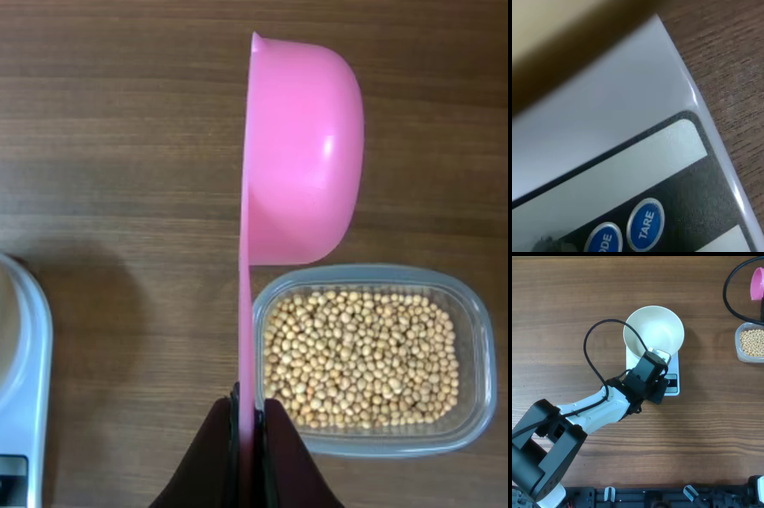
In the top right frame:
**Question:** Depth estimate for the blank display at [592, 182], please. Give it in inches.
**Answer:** 3.9 inches

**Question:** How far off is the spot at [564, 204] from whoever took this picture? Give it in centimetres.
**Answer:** 9.6 centimetres

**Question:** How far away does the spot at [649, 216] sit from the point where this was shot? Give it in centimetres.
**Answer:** 10.7 centimetres

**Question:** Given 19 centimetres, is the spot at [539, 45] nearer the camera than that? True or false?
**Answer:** true

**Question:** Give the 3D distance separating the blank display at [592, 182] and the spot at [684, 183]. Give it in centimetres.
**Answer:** 2.8 centimetres

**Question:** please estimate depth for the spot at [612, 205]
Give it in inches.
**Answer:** 4.0 inches

